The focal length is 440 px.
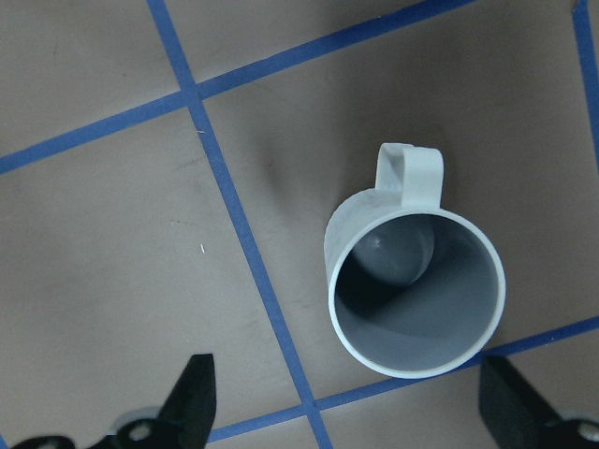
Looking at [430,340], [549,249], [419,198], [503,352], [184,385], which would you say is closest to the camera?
[184,385]

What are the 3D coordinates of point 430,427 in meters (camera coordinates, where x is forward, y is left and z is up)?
(0.338, -0.096, -0.158)

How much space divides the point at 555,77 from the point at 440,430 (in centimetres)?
26.6

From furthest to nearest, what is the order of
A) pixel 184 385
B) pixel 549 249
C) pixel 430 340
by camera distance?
pixel 549 249 > pixel 430 340 > pixel 184 385

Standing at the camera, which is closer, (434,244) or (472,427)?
(434,244)

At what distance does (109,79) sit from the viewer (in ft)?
0.890

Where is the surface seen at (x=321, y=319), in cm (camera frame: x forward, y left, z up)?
(31.5, -1.0, -6.9)

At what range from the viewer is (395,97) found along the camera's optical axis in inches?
10.81

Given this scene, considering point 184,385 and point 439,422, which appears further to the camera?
point 439,422

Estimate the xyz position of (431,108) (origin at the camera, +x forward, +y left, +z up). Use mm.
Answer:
(276, -78, 73)

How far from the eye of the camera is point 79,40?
0.869 ft

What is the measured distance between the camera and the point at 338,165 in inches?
11.25

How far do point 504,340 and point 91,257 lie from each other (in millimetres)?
300

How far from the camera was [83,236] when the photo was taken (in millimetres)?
298

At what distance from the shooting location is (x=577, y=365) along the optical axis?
0.323 metres

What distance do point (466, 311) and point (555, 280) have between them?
0.116 metres

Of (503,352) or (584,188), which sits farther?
(503,352)

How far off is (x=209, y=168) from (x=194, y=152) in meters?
0.014

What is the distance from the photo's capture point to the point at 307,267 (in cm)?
30.5

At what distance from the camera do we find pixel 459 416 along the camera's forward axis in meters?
0.335

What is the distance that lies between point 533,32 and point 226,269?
0.247 meters

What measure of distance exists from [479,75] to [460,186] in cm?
7.0

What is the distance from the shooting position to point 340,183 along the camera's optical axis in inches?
11.39
